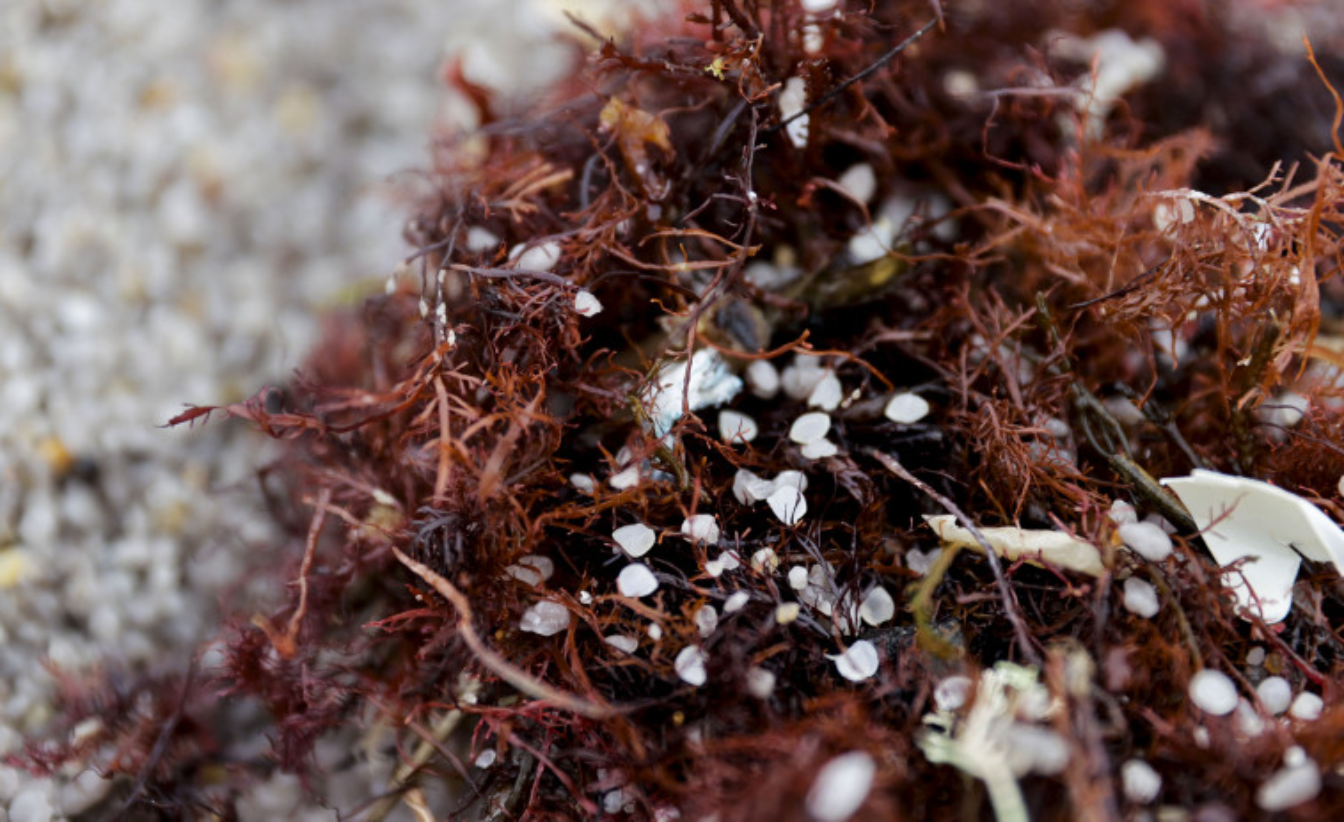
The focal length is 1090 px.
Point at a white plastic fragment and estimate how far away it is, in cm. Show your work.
Pixel: (1023, 544)
Endpoints: (924, 519), (1099, 560)
Span in pixels = √((1099 - 924)² + (560 - 519)²) = 180 px
Actual span ≈ 2.1 cm
Depth = focal length · actual span / span in pixels = 1090 · 2.1 / 180 = 12.7 cm
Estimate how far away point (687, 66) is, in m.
0.139
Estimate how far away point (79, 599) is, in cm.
17.1
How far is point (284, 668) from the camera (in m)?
0.141
